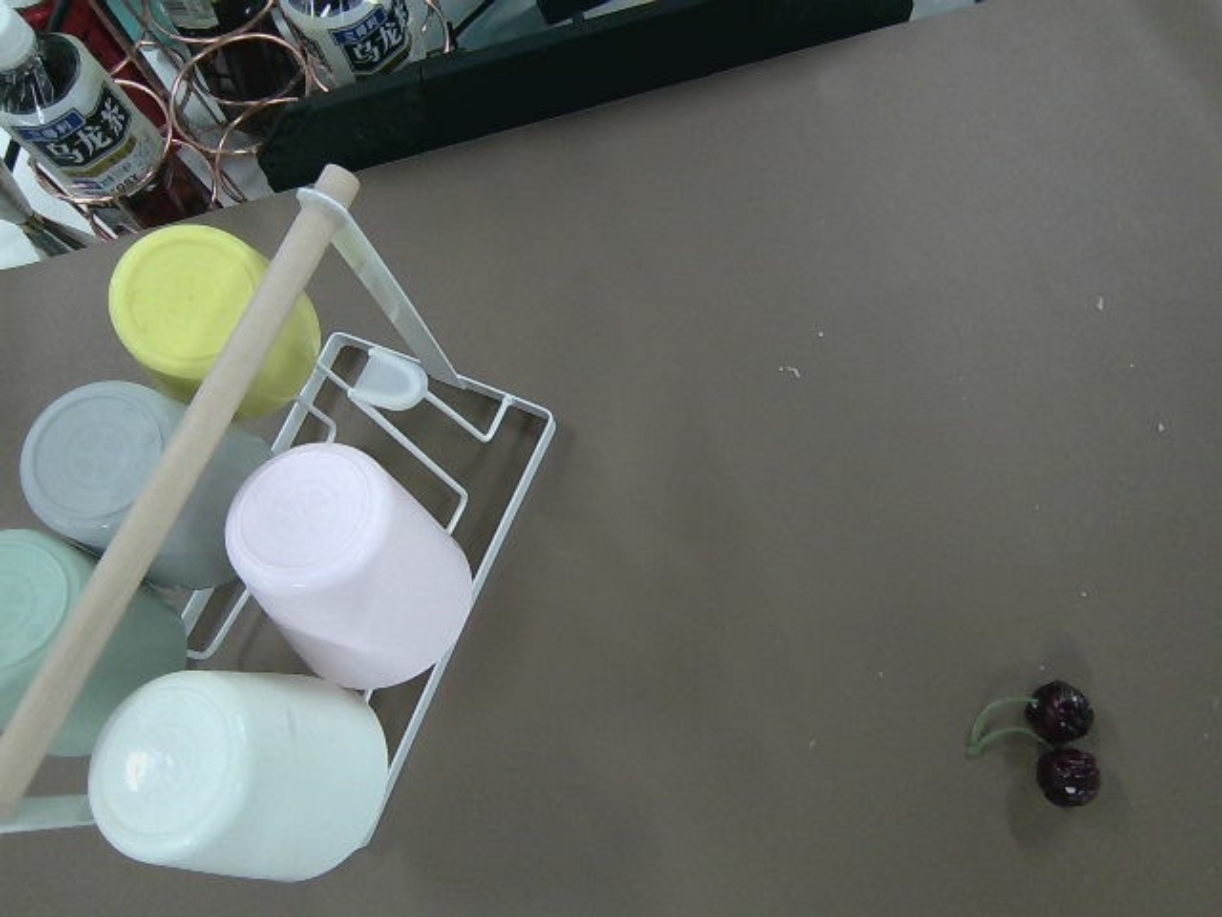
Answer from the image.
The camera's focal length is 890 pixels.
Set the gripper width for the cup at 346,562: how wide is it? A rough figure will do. Probably around 6 cm.
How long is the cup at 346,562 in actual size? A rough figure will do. My estimate is 10 cm.
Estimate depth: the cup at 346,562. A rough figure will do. Around 28 cm.
